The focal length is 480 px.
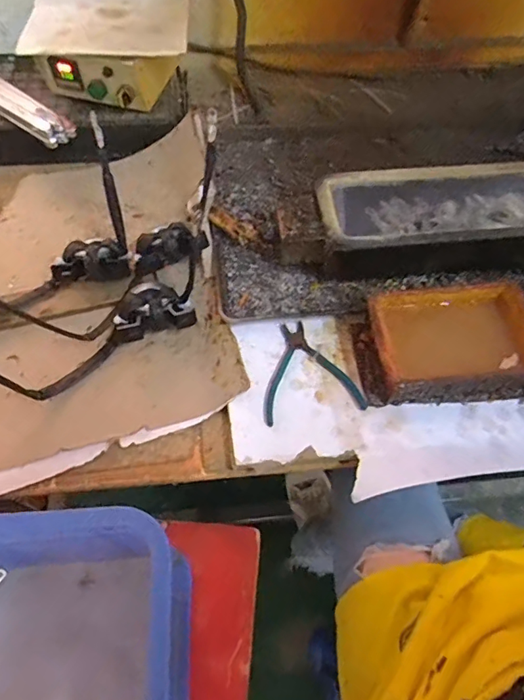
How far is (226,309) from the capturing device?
0.665 meters

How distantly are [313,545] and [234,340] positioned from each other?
0.545 metres

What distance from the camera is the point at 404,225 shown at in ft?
2.148

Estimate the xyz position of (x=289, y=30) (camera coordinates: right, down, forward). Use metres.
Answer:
(0.056, -0.656, 0.964)

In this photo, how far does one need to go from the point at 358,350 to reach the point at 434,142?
20.04 inches

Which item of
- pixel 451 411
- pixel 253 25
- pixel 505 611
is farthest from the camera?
pixel 253 25

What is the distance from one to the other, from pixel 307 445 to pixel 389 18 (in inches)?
36.21

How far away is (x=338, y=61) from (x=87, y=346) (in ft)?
2.778

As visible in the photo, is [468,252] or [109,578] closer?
[109,578]

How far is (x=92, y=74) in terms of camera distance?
82.1 centimetres

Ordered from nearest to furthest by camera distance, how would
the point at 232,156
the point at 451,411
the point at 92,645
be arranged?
the point at 92,645, the point at 451,411, the point at 232,156

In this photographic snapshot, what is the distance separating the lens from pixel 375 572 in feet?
1.787

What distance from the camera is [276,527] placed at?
1.232m

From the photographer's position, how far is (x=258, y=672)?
1.096 m

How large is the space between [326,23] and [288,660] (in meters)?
1.400

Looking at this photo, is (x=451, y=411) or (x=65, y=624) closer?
(x=65, y=624)

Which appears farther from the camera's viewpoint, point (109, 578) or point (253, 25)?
point (253, 25)

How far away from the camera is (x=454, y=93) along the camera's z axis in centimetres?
100.2

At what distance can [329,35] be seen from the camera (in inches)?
39.11

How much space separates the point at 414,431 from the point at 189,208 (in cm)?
45.6

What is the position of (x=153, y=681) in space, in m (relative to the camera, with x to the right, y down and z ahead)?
(-0.080, 0.243, 0.357)

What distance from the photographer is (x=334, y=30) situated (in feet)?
3.239

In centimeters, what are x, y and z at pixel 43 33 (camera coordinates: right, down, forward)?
(-34.6, -50.0, 74.9)
